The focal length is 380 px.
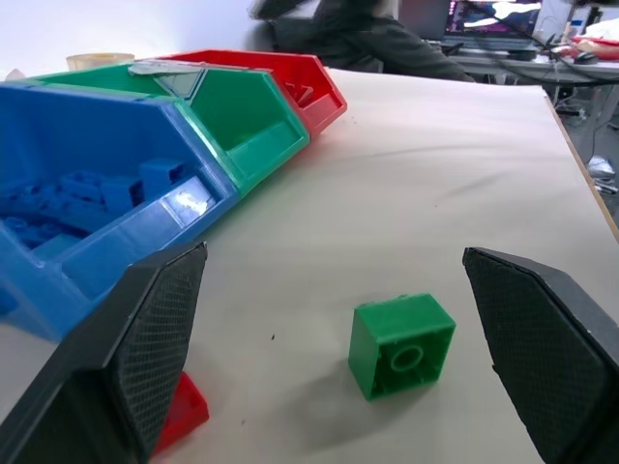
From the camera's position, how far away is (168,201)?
19.1 cm

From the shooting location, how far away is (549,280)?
0.073 m

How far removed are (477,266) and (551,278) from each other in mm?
24

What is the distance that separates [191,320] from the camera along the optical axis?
0.092 metres

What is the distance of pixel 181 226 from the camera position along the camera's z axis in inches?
7.48

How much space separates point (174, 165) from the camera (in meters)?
0.213

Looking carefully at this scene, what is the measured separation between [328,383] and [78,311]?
0.324 ft

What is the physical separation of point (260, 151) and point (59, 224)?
0.438ft

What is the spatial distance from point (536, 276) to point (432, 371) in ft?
0.283

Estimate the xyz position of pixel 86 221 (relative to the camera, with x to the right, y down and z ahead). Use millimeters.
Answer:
(-135, -7, 229)

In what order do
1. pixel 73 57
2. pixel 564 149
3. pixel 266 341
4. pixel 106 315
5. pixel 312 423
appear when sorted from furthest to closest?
pixel 73 57
pixel 564 149
pixel 266 341
pixel 312 423
pixel 106 315

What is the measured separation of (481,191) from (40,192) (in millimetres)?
322

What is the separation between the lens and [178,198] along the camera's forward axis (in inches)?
7.70

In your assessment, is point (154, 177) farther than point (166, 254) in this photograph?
Yes

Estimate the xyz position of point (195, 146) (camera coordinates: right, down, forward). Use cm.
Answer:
(-6.4, -4.9, 21.5)

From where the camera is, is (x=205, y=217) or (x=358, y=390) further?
(x=205, y=217)

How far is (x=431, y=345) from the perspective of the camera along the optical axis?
141 millimetres

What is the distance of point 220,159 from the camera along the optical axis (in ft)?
0.737

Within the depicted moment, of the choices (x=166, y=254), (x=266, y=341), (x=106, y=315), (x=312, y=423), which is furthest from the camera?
(x=266, y=341)

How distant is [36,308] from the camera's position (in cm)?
13.4

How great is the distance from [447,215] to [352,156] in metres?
0.129

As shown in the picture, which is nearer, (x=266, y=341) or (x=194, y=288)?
(x=194, y=288)

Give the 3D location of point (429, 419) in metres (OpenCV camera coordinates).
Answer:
(0.044, 0.068, 0.138)
